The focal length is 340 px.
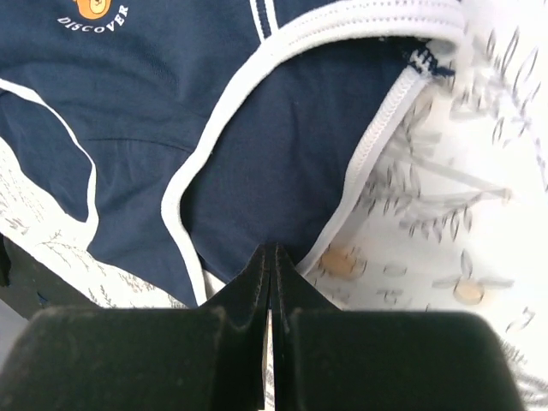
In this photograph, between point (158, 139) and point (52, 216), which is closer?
point (158, 139)

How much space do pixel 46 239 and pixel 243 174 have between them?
210 millimetres

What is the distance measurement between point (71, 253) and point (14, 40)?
147mm

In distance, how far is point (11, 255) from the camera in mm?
312

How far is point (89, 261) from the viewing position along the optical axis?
0.792 ft

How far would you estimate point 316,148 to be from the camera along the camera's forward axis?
0.393 ft

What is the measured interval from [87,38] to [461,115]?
6.03 inches

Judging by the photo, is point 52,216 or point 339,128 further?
point 52,216

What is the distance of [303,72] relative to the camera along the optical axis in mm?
111

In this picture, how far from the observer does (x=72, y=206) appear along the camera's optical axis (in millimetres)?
211

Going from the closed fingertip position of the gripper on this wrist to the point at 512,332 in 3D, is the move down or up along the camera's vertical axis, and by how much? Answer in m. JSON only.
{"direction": "down", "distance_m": 0.024}

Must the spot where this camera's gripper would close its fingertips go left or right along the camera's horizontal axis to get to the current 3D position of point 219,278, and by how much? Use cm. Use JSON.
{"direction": "left", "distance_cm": 2.6}

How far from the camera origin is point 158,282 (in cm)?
19.2

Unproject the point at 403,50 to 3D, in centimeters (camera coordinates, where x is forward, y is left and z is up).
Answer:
(9.7, -3.8, 4.6)

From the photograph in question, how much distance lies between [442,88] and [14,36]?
19.2cm

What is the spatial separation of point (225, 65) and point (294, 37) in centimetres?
3.1

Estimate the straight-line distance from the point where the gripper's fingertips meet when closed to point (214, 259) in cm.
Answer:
2.9

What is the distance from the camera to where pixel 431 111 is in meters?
0.101

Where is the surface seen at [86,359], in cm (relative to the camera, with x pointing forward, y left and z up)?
(3.1, 1.8, -1.4)

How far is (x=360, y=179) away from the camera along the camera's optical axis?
11.6 cm

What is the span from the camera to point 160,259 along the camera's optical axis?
18.7 centimetres

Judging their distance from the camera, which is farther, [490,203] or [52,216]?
[52,216]

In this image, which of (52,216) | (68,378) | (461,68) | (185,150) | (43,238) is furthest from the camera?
(43,238)

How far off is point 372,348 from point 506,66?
0.305ft

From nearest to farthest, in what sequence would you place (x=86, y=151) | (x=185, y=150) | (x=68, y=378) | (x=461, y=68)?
(x=68, y=378) < (x=461, y=68) < (x=185, y=150) < (x=86, y=151)

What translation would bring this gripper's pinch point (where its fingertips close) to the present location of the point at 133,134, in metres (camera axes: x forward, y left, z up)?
(0.010, 0.066, 0.055)

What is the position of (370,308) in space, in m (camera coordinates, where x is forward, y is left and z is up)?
(0.142, -0.041, -0.042)
